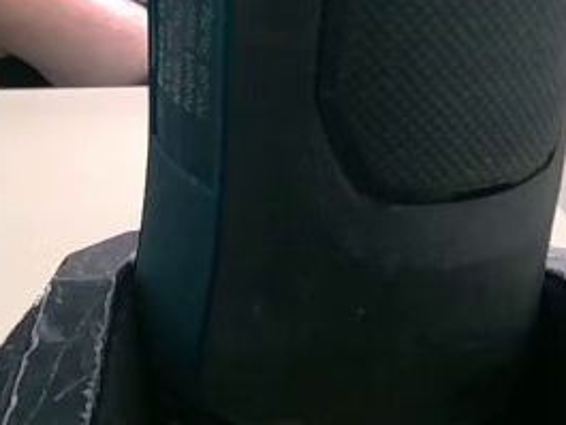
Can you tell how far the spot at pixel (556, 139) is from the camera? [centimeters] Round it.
7 cm

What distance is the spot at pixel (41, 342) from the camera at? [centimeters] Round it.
7 cm

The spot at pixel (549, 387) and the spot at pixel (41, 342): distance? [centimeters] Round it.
5 cm

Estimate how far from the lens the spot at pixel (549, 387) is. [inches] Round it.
3 in

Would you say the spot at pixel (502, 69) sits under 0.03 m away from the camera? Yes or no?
No

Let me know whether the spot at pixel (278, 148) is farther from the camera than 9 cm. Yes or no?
No

